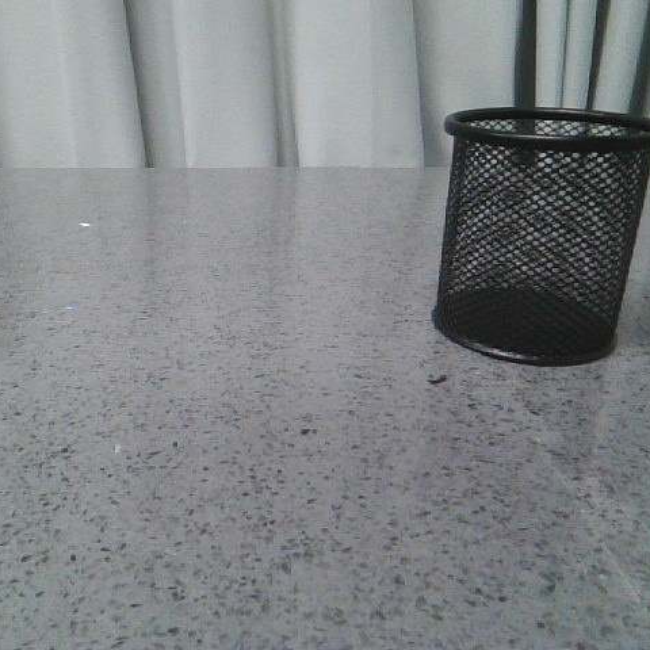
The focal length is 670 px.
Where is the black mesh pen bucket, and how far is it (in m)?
(545, 205), 0.262 m
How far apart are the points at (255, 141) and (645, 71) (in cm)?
42.9
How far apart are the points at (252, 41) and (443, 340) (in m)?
0.44
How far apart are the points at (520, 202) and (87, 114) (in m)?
0.50
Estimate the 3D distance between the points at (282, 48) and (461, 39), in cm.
18.0
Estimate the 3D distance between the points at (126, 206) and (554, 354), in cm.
50.0
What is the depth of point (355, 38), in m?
0.62
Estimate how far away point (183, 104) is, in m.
0.66
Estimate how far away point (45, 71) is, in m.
0.68
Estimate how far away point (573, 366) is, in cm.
28.4
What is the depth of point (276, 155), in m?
0.69
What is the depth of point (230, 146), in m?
0.67
